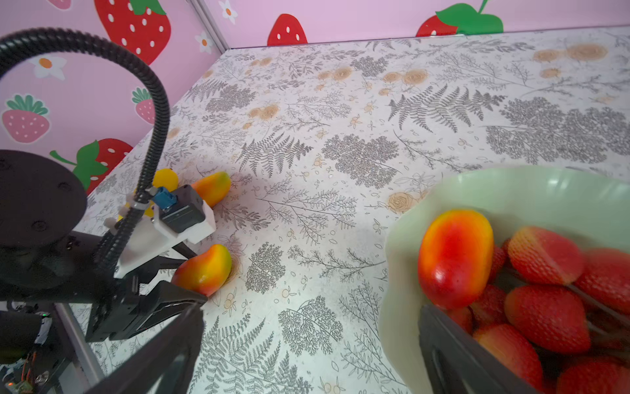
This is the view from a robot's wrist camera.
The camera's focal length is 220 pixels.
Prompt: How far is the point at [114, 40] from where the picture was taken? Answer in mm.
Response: 569 mm

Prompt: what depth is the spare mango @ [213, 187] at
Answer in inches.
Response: 14.2 in

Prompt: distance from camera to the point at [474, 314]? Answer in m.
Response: 0.179 m

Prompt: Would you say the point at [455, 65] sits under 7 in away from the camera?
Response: no

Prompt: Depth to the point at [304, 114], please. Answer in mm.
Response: 439 mm

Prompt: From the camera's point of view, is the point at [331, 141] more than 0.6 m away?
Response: no

